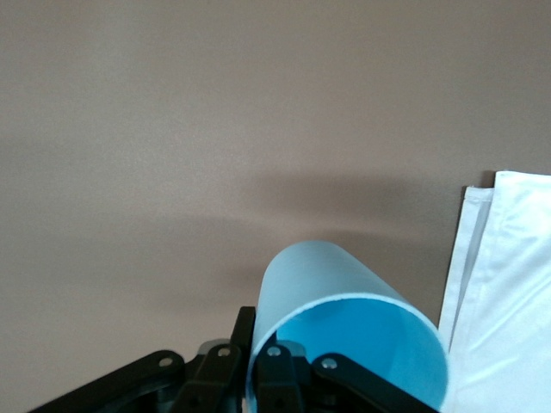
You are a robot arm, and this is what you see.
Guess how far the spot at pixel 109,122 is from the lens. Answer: Estimated at 264 millimetres.
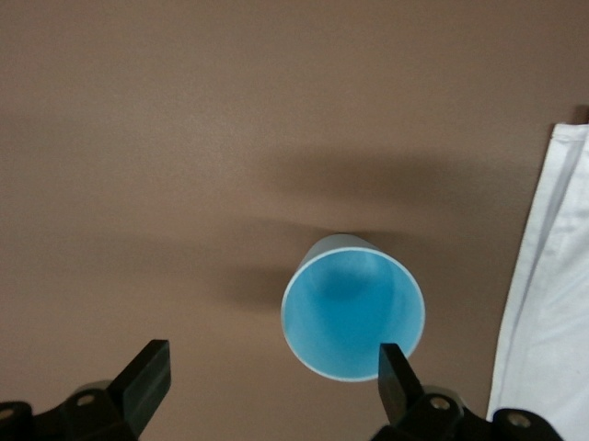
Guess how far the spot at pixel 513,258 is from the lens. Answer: Estimated at 263 millimetres.
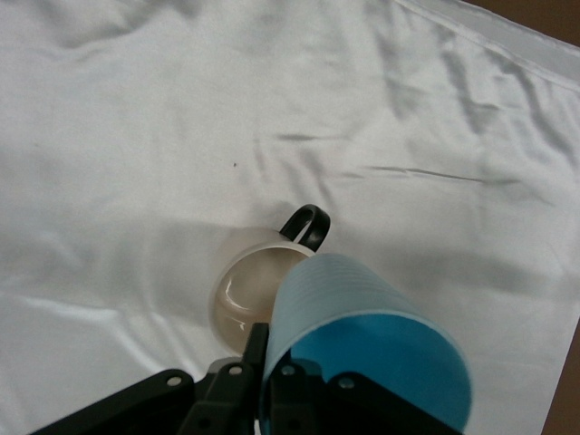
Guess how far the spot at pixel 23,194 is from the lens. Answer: Estimated at 278 millimetres.
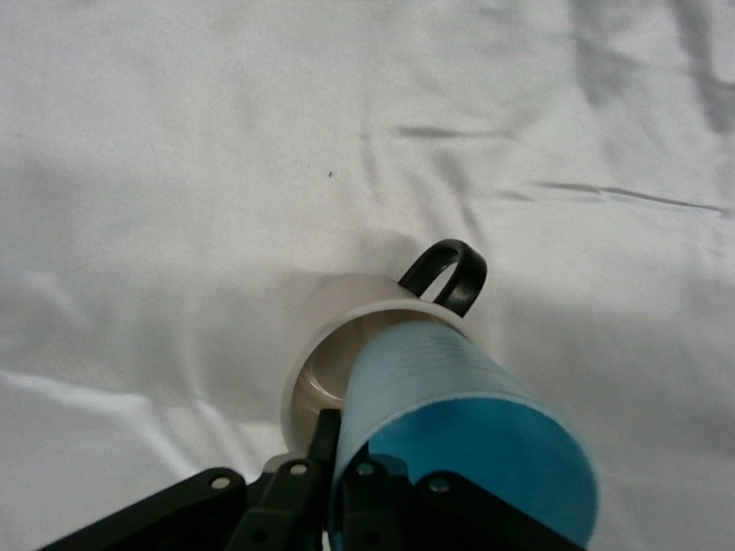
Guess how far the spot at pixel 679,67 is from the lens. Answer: Estimated at 279 millimetres.
